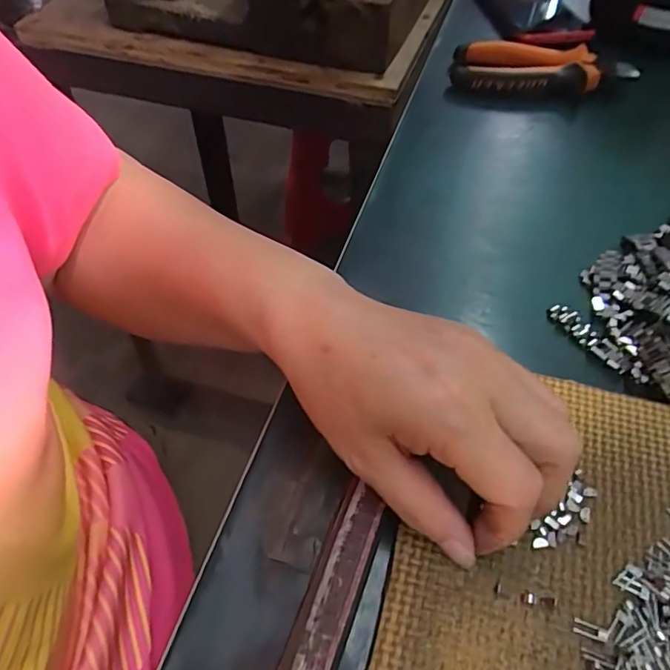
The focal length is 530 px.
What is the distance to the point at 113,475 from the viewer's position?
1.019 feet

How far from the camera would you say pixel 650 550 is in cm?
22.5

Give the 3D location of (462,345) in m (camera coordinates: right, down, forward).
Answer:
(0.050, 0.004, 0.207)

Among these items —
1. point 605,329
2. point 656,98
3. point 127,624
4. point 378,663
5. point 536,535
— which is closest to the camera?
point 378,663

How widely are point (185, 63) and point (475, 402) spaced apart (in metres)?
0.481

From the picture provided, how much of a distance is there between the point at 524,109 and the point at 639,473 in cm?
32.0

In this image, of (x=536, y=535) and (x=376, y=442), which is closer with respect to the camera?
(x=376, y=442)

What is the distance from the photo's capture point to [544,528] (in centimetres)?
22.7

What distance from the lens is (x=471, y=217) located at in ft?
1.196

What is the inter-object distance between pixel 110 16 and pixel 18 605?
0.560 metres

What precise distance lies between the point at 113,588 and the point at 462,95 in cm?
43.6

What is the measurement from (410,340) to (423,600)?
105 millimetres

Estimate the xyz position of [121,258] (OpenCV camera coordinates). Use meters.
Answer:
(-0.114, -0.041, 0.283)

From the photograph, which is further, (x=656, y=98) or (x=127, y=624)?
(x=656, y=98)

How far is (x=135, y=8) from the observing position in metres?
0.509

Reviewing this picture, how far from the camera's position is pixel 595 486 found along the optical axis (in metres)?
0.242

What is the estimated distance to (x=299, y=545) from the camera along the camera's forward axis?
0.232 m

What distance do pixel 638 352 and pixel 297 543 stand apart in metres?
0.202

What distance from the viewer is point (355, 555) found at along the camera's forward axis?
8.41 inches

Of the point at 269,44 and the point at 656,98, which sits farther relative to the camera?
the point at 269,44

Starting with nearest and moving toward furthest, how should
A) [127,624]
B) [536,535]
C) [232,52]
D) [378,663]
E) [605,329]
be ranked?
[378,663] → [536,535] → [127,624] → [605,329] → [232,52]

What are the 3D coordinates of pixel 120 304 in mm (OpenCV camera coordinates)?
(-121, -17, 299)

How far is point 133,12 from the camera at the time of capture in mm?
512
